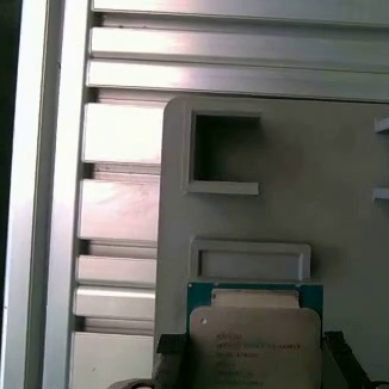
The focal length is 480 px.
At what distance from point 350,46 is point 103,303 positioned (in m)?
0.187

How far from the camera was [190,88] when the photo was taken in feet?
0.809

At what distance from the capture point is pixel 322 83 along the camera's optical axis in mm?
241

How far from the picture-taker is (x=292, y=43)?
24.3cm

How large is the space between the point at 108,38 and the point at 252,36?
0.248 feet

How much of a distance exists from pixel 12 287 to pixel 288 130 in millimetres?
164

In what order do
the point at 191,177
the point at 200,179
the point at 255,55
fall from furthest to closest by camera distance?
the point at 255,55, the point at 200,179, the point at 191,177

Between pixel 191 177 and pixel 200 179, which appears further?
pixel 200 179

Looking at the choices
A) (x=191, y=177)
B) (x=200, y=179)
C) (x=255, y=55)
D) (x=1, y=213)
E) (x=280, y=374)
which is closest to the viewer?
(x=280, y=374)

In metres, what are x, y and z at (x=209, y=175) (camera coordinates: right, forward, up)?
(0.008, 0.239, 0.009)

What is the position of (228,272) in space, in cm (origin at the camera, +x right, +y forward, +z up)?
(1.7, 23.1, -3.8)

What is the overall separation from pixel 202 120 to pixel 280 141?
45mm

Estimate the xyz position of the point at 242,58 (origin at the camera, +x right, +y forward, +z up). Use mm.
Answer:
(25, 245, 71)

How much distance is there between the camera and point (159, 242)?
0.242 metres

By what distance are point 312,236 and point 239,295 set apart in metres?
0.092

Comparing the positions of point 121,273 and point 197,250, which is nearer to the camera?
point 197,250

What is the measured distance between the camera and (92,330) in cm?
25.7

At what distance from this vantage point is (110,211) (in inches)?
9.91

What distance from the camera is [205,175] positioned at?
238 millimetres

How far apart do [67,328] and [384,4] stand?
0.238 meters

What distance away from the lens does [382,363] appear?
238mm

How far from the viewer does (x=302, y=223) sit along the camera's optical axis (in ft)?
0.779
